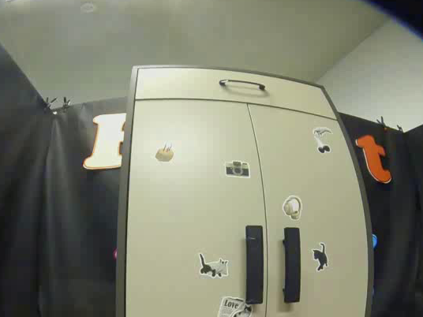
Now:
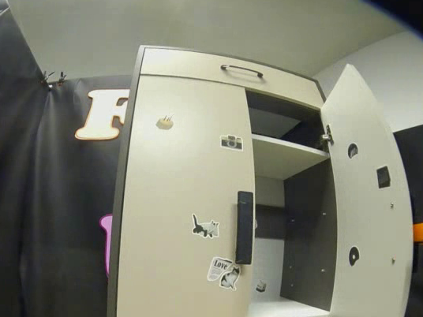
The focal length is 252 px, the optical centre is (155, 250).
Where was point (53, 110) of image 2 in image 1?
[59, 138]
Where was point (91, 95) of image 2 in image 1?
[96, 120]
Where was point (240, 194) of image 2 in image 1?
[248, 229]
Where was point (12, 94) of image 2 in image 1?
[13, 125]
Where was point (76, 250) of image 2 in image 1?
[92, 281]
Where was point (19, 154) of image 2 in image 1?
[29, 186]
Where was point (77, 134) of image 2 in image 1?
[86, 163]
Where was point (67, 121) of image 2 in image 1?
[75, 149]
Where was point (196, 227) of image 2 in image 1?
[203, 267]
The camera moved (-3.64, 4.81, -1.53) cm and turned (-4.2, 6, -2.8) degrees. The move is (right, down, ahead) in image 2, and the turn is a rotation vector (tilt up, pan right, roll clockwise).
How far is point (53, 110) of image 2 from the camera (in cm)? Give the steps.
In image 1: (59, 138)
Lens distortion: too large to triangulate
Depth by eye ≈ 84.3 cm
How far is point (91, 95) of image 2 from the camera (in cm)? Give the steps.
In image 1: (96, 120)
Lens distortion: too large to triangulate
Depth by eye ≈ 82.1 cm
